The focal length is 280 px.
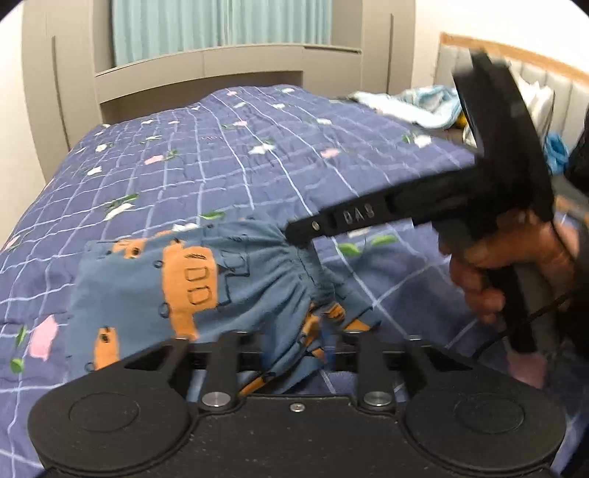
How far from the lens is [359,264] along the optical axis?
0.248m

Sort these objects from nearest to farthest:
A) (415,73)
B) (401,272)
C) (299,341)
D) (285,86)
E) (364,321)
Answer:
1. (299,341)
2. (364,321)
3. (401,272)
4. (285,86)
5. (415,73)

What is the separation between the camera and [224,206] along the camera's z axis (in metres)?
0.335

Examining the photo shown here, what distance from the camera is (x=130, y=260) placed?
0.626 feet

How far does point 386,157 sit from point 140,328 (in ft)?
1.483

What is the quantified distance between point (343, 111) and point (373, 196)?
728 mm

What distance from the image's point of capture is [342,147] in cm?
49.1

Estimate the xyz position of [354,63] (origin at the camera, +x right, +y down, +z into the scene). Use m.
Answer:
(0.414, -1.443, 1.682)

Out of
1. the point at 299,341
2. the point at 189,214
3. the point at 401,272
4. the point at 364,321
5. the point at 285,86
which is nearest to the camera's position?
the point at 299,341

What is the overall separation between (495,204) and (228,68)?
1.826 m

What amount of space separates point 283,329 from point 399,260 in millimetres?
132

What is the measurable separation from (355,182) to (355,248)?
0.131m

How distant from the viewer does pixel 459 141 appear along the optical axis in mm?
800

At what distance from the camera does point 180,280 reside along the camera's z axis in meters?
0.183

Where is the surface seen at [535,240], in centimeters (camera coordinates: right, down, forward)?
(12.5, -0.8, 10.6)

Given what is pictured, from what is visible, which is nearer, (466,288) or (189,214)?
(466,288)

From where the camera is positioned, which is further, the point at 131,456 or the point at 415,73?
the point at 415,73

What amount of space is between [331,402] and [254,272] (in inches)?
5.49

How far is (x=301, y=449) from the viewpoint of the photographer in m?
0.046

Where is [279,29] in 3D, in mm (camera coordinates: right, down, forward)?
(-164, -1848, 1695)

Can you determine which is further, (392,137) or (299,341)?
(392,137)

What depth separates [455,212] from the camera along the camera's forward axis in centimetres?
12.5

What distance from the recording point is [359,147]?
1.633 ft
